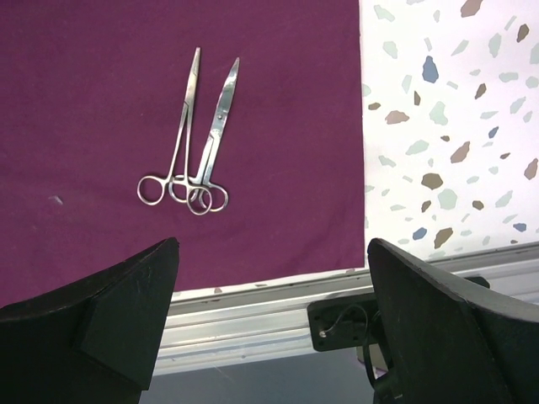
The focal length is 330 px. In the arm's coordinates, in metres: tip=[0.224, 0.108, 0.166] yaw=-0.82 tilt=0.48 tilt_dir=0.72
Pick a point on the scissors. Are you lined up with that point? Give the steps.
Scissors: at (203, 177)
Where the gripper would land: (272, 159)
Gap right in the image ≈ -0.061 m
Gap up in the image ≈ -0.016 m
Image right, in the arm's axes = (cos(yaw), sin(yaw)) = (cos(-0.82), sin(-0.82)) = (0.682, -0.731)
Image up, in the arm's axes = (-sin(yaw), cos(yaw)) = (0.731, 0.682)
Move = gap right × image right + gap up × image up = -0.061 × (0.682, -0.731) + (-0.016) × (0.731, 0.682) = (-0.053, 0.034) m
Target = tip + move = (0.224, 0.108) + (-0.053, 0.034) = (0.171, 0.142) m
Distance to move = √((-0.053)² + 0.034²) = 0.063 m
Lined up (within 0.02 m)? 0.063 ≥ 0.02, so no
